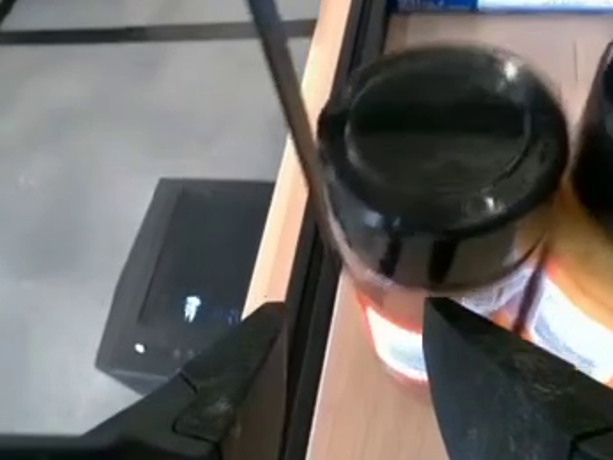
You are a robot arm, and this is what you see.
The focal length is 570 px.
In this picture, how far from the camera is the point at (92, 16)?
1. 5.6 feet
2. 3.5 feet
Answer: 1. 5.6 feet
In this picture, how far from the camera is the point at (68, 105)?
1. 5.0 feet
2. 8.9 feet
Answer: 1. 5.0 feet
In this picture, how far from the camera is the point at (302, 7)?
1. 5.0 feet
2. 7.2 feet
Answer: 1. 5.0 feet
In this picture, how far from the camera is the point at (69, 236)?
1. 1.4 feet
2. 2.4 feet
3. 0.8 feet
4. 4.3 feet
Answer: 4. 4.3 feet
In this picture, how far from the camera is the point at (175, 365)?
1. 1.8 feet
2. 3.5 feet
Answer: 1. 1.8 feet
